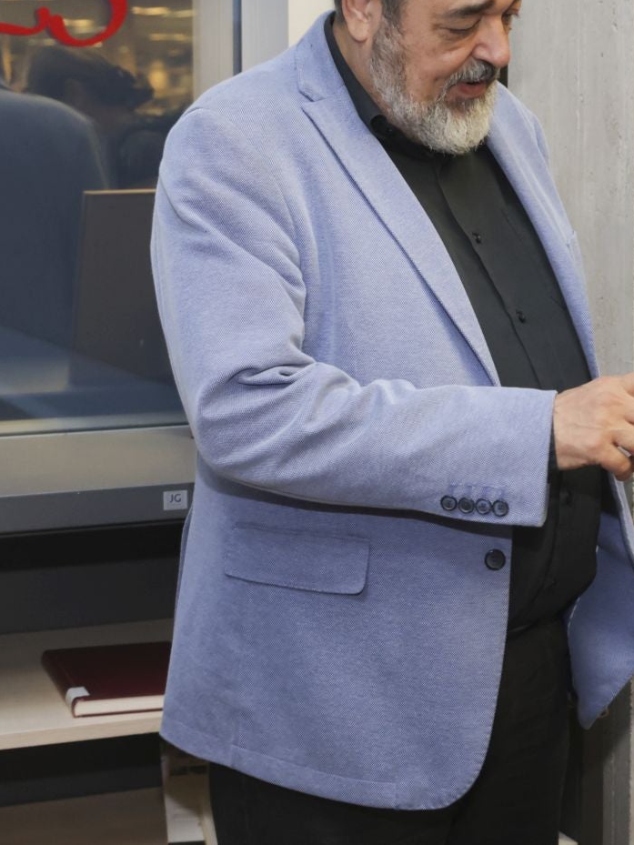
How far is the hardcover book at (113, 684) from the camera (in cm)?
263.3
